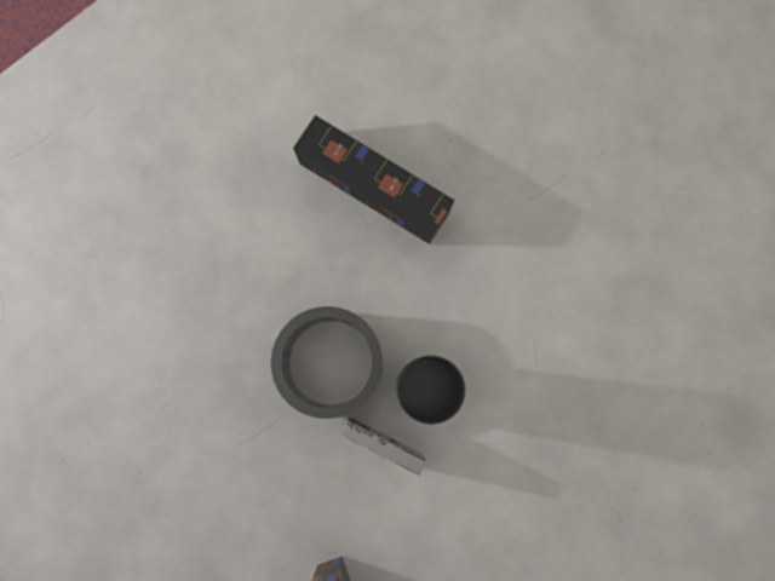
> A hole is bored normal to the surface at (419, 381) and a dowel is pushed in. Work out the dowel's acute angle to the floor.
90 deg
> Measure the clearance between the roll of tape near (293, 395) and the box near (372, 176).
9.3 cm
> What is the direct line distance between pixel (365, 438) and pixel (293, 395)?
7.0 cm
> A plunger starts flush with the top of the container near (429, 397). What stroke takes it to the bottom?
8.7 cm
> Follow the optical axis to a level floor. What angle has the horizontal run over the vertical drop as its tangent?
7 deg
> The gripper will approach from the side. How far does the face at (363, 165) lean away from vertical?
90 deg
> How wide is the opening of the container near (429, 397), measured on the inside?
5.1 cm
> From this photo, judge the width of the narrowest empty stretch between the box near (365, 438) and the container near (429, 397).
2.7 cm
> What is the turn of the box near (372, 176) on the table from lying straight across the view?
32 deg
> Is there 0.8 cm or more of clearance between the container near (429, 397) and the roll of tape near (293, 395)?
yes
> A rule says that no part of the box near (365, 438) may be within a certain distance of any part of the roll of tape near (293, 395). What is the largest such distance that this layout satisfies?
0.4 cm
